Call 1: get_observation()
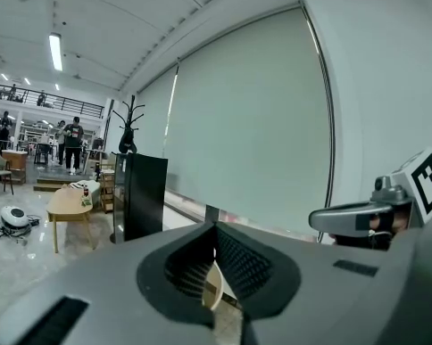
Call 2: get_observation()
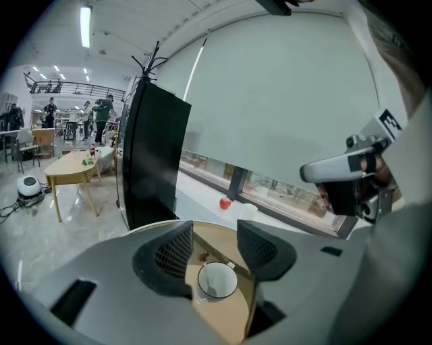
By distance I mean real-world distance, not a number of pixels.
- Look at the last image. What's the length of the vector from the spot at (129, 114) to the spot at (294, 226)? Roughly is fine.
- Somewhere around 1246 mm.
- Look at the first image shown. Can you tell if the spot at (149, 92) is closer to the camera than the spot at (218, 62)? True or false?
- False
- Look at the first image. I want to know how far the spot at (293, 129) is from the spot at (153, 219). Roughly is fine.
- Looks like 1452 mm.
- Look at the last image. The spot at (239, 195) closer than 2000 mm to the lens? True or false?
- True
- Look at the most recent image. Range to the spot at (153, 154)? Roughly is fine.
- 580 mm.
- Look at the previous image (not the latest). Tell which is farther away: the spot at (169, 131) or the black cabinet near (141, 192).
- The spot at (169, 131), I'd say.
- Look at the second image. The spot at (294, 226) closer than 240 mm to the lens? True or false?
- False
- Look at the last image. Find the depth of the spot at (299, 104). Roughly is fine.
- The camera is 454 mm from the spot at (299, 104).
